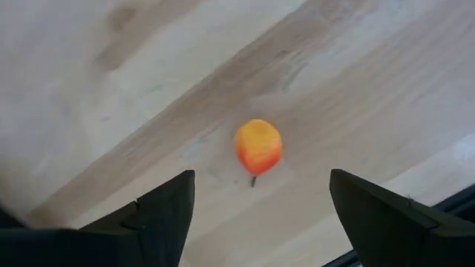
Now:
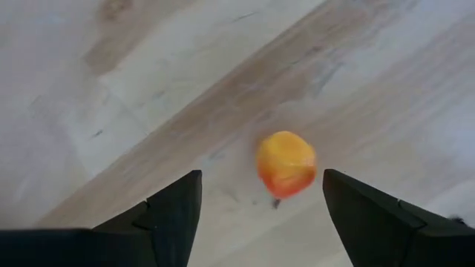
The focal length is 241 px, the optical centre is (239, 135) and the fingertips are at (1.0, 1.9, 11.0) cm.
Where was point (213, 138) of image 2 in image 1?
[200, 124]
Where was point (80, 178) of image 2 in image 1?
[89, 157]
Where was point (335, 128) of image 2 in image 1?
[301, 118]
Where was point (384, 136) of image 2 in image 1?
[344, 125]
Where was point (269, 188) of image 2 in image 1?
[246, 167]
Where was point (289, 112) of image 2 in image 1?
[263, 104]
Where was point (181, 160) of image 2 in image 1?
[174, 143]
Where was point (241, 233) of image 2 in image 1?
[225, 209]
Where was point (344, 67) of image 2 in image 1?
[307, 67]
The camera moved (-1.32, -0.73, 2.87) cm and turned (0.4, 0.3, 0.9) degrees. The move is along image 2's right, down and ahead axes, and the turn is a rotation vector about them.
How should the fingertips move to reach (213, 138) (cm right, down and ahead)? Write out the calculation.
Same point in image 1: (200, 124)
Lens distortion: small
Corrected for the turn = (200, 124) rotated by (-0.4, -0.3, -0.9) degrees = (199, 126)
Disparity in x = 199 - 213 = -14 px
Pixels from centre = 199 - 239 = -40 px
Depth = (focal length * move right - pixels from centre * move ahead) / disparity = (241 * (-1.32) - (-40) * 2.87) / (-14) = (-318.12 - (-114.8)) / (-14) = -203.32 / (-14) = 14.5 cm
Right of the camera = (x - centre x) * depth / focal length = (213 - 239) * 14.5 / 241 = -1.6 cm
Down from the camera = (y - centre y) * depth / focal length = (138 - 135) * 14.5 / 241 = 0.2 cm
Offset = (right, down, depth) - fingertips = (-1.6, 0.2, 14.5) - (1.0, 1.9, 11.0) = (-2.6, -1.7, 3.5) cm
Between the fingers? no
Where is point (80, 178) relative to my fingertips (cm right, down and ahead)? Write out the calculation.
Same point in image 1: (89, 157)
Lens distortion: small
Corrected for the turn = (89, 157) rotated by (-0.4, -0.3, -0.9) degrees = (88, 161)
Disparity in y = 161 - 178 = -17 px
Pixels from centre = 161 - 135 = 26 px
Depth = (focal length * move down - pixels from centre * move ahead) / disparity = (241 * (-0.73) - 26 * 2.87) / (-17) = (-175.93 - 74.62) / (-17) = -250.55 / (-17) = 14.7 cm
Right of the camera = (x - centre x) * depth / focal length = (80 - 239) * 14.7 / 241 = -9.7 cm
Down from the camera = (y - centre y) * depth / focal length = (178 - 135) * 14.7 / 241 = 2.6 cm
Offset = (right, down, depth) - fingertips = (-9.7, 2.6, 14.7) - (1.0, 1.9, 11.0) = (-10.7, 0.7, 3.7) cm
Between the fingers? no
